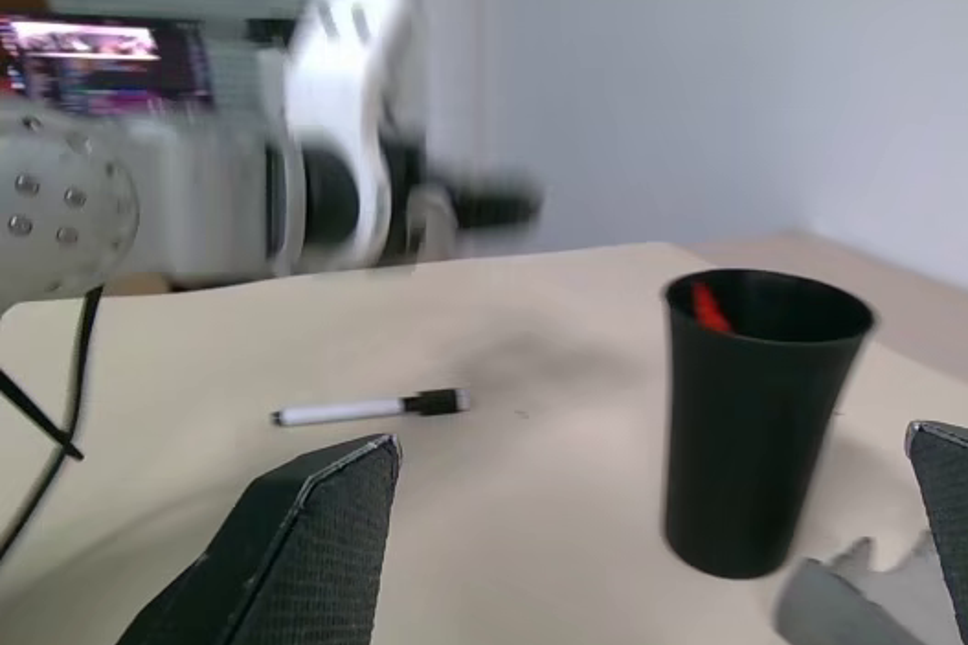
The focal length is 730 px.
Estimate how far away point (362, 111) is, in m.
0.280
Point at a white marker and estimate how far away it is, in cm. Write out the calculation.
Location: (370, 408)
Edge pixels: (272, 421), (467, 399)
Apparent span = sqrt((467 - 272)**2 + (421 - 399)**2) = 196 px
Actual span ~ 10.6 cm
Distance from the camera = focal length * actual span / apparent span = 730 * 10.6 / 196 = 39.5 cm
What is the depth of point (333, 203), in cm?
28.3
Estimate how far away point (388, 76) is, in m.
0.286
